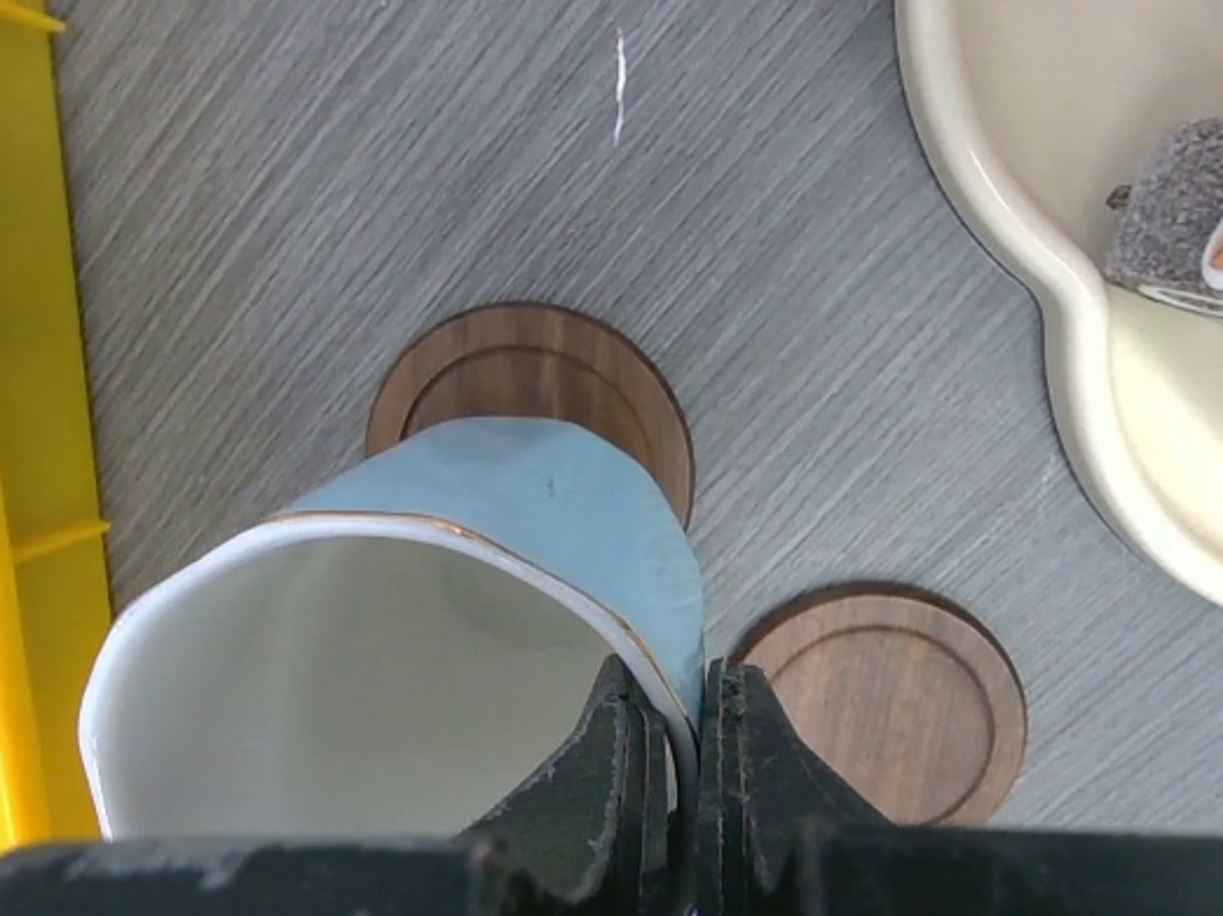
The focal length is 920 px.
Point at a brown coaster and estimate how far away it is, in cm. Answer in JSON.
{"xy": [511, 361], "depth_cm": 24.0}
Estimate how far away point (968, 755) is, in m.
0.265
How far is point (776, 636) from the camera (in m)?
0.256
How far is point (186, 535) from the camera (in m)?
0.265
